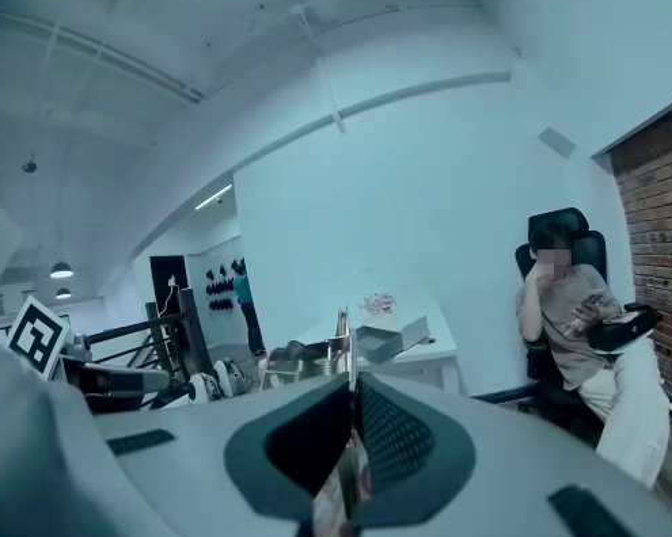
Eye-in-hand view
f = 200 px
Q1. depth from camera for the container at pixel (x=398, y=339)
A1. 64 cm

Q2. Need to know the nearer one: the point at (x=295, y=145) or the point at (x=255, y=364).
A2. the point at (x=295, y=145)

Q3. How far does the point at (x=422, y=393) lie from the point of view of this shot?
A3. 8 cm

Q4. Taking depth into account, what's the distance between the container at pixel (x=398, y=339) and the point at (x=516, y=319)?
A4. 91 cm

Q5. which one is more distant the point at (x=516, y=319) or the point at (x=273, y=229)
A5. the point at (x=273, y=229)

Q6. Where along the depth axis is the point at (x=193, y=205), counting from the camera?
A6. 208 cm

